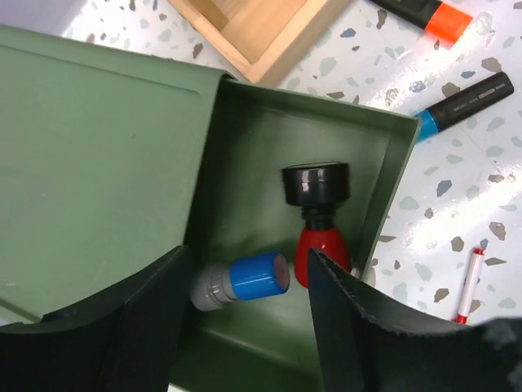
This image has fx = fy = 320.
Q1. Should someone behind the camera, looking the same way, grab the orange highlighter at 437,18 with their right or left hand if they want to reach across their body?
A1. Left.

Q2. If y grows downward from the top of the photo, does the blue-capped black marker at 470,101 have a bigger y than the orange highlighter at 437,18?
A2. Yes.

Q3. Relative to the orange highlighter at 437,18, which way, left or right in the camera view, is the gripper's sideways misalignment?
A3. Left.

